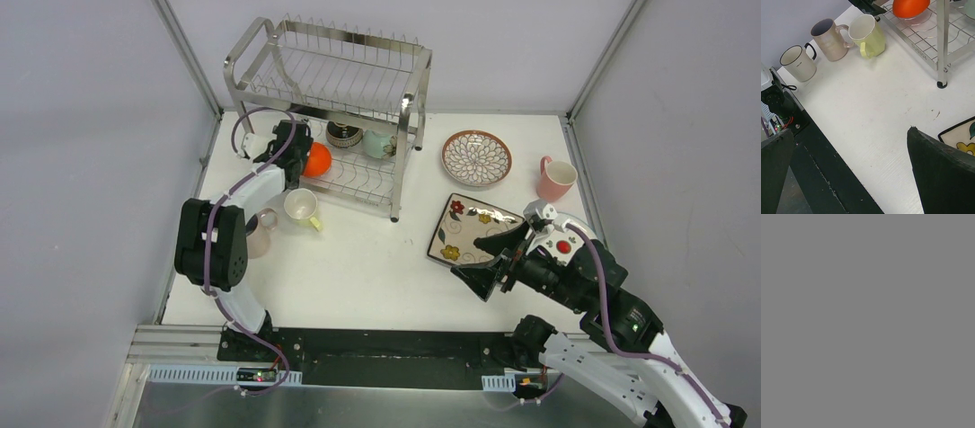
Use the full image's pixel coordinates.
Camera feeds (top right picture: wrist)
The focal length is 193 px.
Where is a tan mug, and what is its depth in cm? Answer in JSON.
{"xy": [829, 39], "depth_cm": 60.4}
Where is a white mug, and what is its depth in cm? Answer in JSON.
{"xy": [797, 62], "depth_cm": 61.8}
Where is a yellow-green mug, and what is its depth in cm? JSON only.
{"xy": [867, 29], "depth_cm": 54.7}
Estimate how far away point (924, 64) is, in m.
0.518
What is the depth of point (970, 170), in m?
0.071
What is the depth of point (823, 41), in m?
0.608
